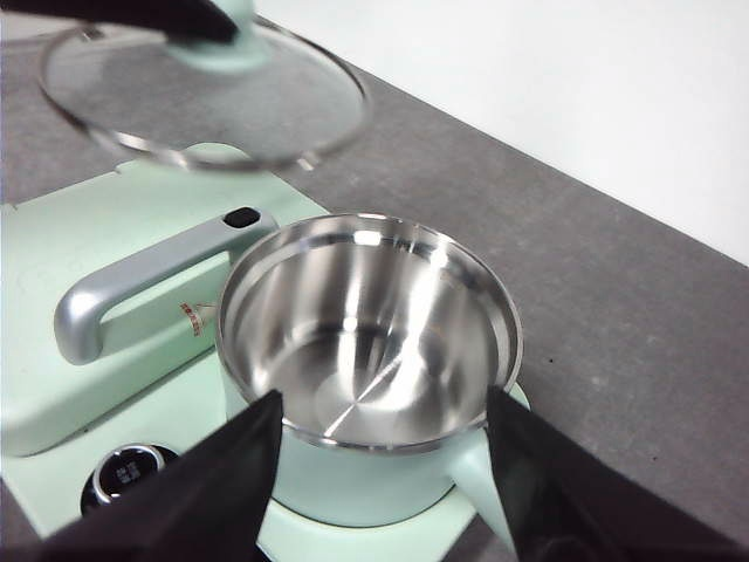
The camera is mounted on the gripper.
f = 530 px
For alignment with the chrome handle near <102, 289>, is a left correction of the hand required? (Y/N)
Y.
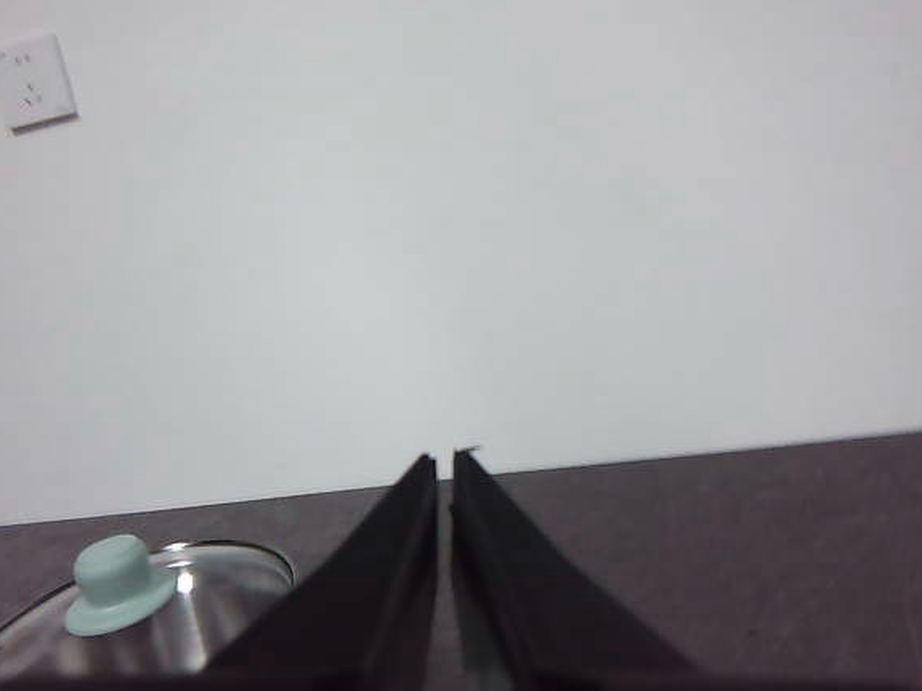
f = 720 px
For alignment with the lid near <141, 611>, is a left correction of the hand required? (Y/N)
Y.
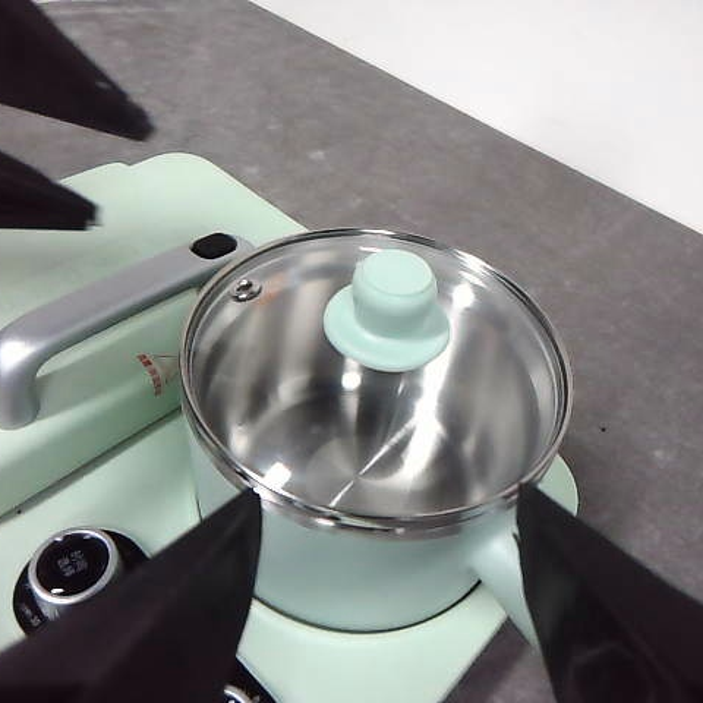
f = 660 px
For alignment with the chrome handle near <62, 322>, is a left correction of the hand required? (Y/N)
Y.
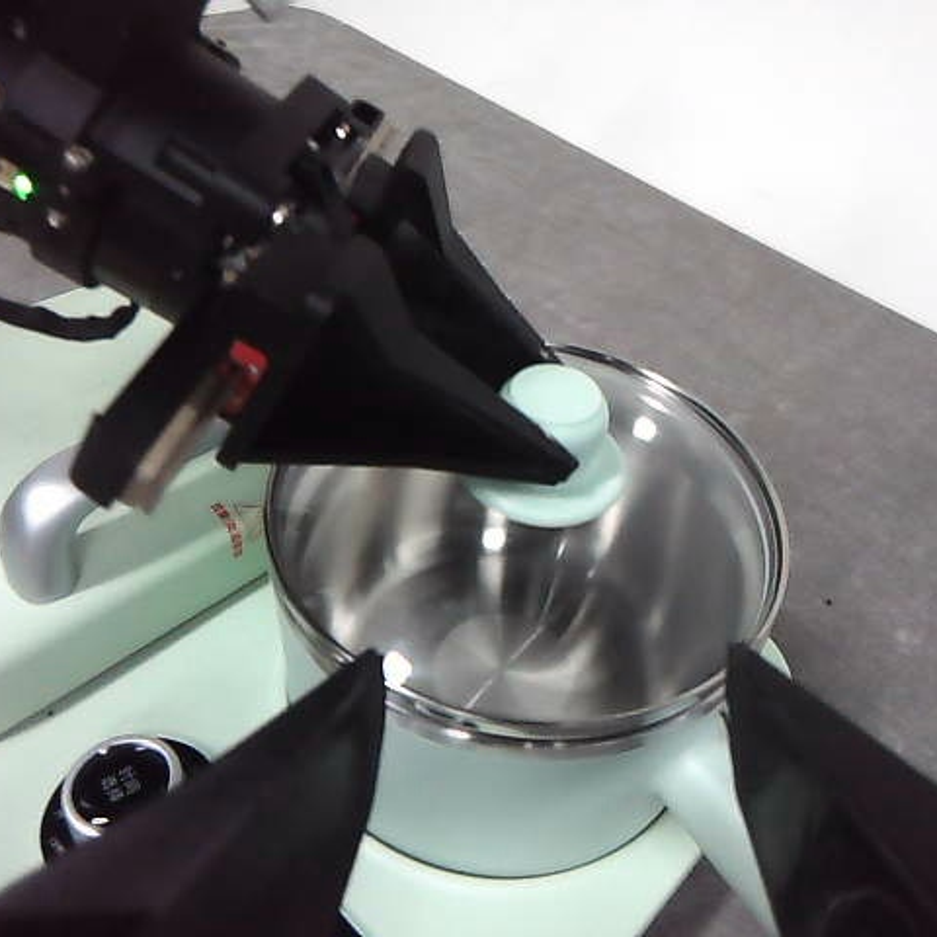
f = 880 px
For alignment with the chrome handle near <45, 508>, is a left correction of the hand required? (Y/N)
Y.
